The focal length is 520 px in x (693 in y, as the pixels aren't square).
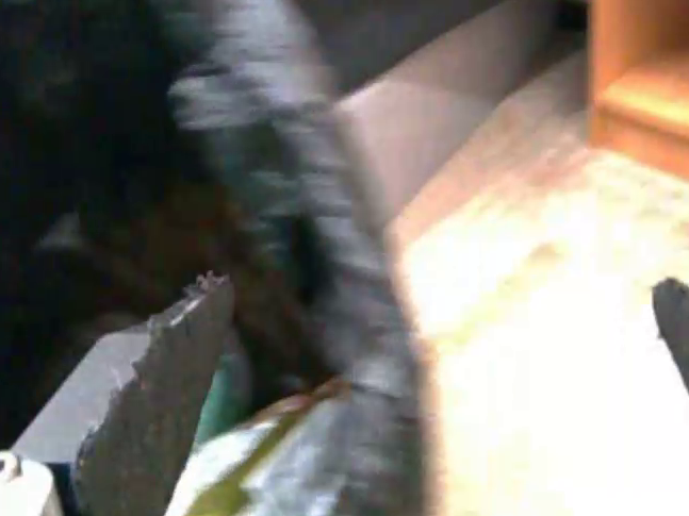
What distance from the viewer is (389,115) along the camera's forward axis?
2.430ft

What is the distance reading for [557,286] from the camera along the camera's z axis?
62.2 cm

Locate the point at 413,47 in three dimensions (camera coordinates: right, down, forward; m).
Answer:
(0.092, -0.206, 0.685)

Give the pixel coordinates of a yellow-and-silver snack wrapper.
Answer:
[244, 498]

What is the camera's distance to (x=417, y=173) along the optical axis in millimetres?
828

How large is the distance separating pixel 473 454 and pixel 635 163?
47.7 cm

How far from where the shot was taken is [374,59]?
651 millimetres

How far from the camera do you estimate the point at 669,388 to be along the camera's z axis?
0.48m

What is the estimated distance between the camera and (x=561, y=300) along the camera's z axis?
0.60 metres

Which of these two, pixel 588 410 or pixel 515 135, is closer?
pixel 588 410

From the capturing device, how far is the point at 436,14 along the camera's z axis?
68.6cm

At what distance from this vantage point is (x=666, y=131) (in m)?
0.69

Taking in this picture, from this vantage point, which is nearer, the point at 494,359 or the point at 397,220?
the point at 494,359

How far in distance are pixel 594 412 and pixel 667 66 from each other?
0.52 m

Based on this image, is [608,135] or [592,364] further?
[608,135]

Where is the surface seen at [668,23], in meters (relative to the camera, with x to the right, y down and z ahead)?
(0.524, -0.286, 0.802)

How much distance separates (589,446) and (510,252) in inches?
10.31

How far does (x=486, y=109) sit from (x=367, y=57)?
384 mm
